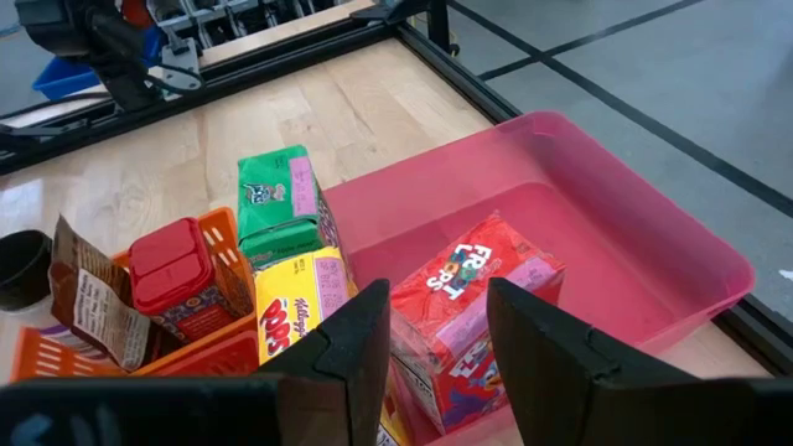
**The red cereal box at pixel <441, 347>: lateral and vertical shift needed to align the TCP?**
4 millimetres to the right and 35 millimetres down should do it.

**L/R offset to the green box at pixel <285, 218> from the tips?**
Best guess: 68 millimetres to the left.

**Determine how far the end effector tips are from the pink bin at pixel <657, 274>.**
The fingertips are 229 millimetres from the pink bin at pixel <657, 274>.

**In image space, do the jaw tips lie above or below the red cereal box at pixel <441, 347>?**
In the 2D image, the jaw tips are above the red cereal box at pixel <441, 347>.

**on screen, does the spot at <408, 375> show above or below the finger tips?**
In the image, the spot at <408, 375> is below the finger tips.

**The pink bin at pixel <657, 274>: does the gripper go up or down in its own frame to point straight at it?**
For pointing at the pink bin at pixel <657, 274>, the required vertical shift in the end effector's frame is down.

